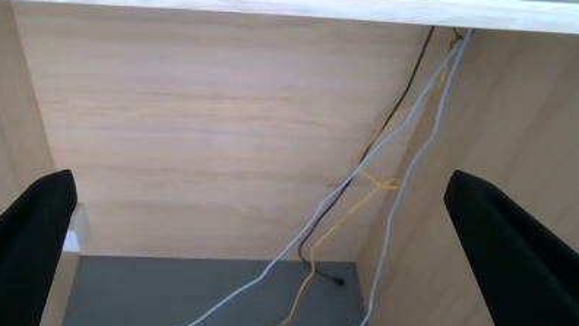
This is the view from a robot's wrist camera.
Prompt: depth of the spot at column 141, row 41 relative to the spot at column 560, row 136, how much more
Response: 0.174 m

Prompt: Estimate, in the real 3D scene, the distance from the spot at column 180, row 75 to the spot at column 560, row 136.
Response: 0.586 m

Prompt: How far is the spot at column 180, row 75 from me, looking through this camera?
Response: 0.882 m

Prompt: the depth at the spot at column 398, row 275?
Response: 1.056 m

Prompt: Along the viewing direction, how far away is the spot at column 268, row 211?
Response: 1.145 m

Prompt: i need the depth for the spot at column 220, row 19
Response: 0.827 m

